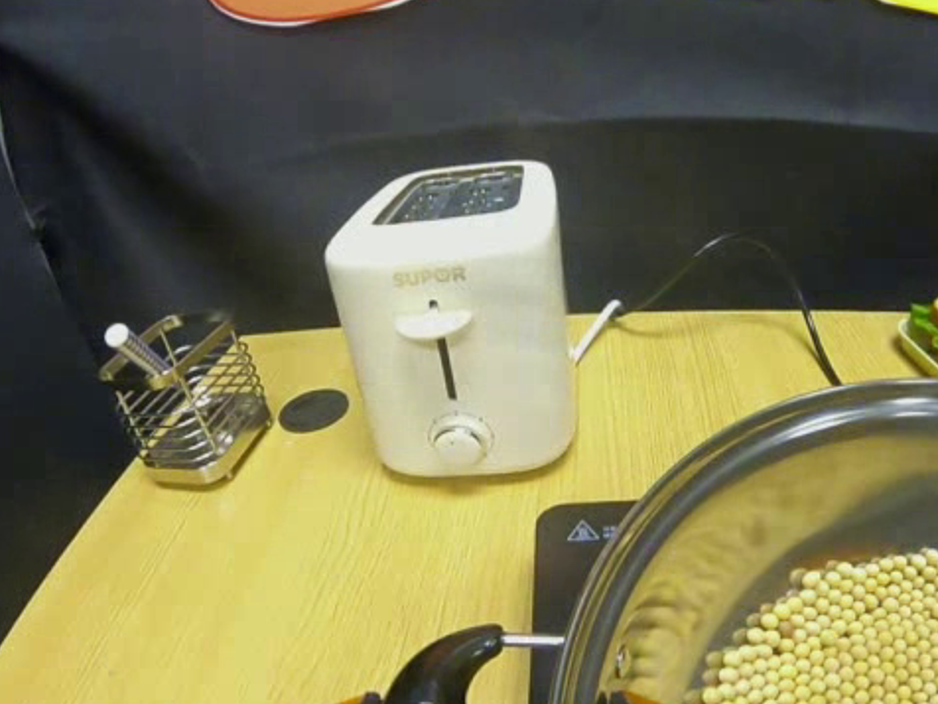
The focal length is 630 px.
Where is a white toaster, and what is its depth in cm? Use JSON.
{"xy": [444, 257], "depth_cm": 27.8}
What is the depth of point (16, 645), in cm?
25.6
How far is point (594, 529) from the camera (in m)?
0.260
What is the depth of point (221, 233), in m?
0.551
